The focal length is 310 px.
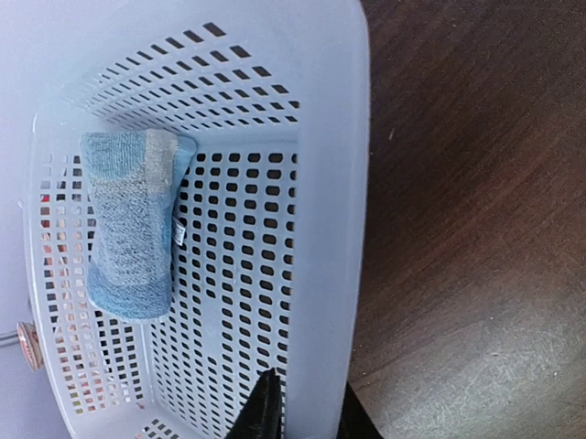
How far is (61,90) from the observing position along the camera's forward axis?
5.64 inches

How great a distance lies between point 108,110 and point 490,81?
226 millimetres

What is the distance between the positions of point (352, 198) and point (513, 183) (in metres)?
0.117

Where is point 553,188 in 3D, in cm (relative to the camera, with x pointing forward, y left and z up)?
(11.4, -12.4, 1.4)

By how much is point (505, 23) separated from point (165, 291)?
10.67 inches

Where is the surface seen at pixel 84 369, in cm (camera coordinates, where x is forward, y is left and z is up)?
(19.5, 17.7, -12.7)

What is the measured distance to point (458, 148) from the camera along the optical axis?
0.137 metres

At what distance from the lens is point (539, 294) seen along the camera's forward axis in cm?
11.9

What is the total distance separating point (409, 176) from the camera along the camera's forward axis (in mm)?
150

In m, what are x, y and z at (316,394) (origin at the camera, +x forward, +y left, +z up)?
(0.063, -0.004, -0.040)

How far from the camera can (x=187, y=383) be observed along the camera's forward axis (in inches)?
8.69

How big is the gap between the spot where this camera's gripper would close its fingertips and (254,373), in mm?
108

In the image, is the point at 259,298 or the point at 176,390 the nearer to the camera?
the point at 259,298

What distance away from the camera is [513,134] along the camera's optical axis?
123 mm

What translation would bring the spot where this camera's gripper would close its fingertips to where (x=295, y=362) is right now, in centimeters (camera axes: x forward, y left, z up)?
(-2.7, 0.2, 2.2)

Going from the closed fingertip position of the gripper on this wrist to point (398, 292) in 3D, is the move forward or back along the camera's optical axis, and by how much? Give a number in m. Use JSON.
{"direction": "forward", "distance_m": 0.064}

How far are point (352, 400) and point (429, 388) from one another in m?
0.110

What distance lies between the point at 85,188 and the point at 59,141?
41 mm

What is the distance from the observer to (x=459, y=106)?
0.442 ft

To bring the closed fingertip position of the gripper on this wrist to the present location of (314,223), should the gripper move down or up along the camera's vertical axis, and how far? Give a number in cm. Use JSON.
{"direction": "up", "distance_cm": 5.3}

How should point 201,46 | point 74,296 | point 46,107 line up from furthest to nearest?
point 74,296, point 46,107, point 201,46

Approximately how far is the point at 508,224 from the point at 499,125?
49mm

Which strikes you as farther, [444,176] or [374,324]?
[374,324]

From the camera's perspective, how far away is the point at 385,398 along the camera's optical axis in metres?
0.161

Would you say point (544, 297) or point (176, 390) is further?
point (176, 390)

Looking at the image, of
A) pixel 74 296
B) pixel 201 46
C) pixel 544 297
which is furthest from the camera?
pixel 74 296

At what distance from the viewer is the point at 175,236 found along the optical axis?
8.31 inches
